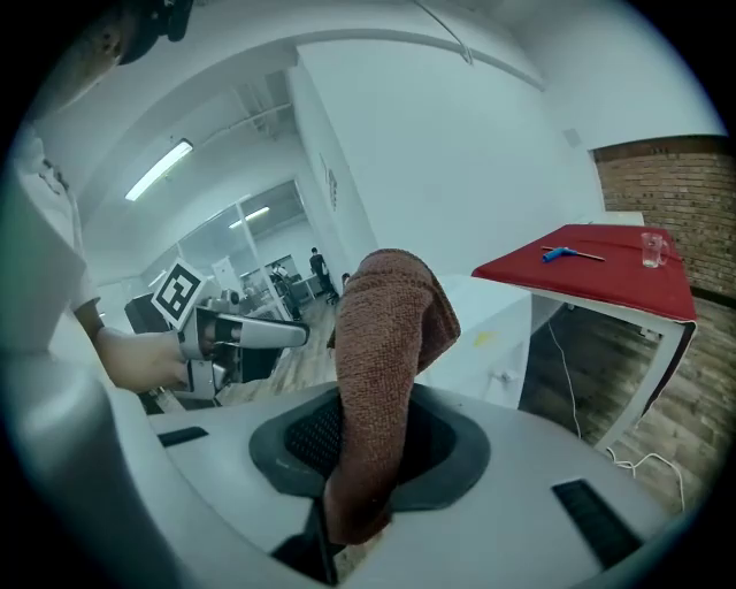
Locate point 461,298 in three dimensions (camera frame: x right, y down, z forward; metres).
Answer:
(0.181, 0.005, 0.327)

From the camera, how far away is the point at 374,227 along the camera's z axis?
59.8 cm

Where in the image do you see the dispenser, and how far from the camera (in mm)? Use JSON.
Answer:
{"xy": [497, 335], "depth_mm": 265}

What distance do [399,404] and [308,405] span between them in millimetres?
42

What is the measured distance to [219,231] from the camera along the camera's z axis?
6.654ft

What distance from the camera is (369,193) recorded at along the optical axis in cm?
56.9

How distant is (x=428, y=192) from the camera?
61.2 cm

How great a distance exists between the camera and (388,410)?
71 millimetres

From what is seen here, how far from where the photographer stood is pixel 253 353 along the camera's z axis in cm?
19.4

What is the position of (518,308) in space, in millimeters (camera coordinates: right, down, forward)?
(267, 23, 262)

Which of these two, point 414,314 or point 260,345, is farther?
point 260,345

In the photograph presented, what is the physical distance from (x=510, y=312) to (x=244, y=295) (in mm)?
2997

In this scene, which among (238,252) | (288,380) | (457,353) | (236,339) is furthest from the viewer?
(238,252)

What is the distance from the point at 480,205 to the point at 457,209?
14.5cm

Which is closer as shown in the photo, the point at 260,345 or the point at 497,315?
the point at 260,345

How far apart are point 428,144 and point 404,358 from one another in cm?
85.5

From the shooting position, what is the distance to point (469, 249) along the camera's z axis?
70.0 cm

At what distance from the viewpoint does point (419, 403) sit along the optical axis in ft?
0.242

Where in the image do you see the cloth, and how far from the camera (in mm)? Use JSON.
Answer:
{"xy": [386, 367], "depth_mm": 73}
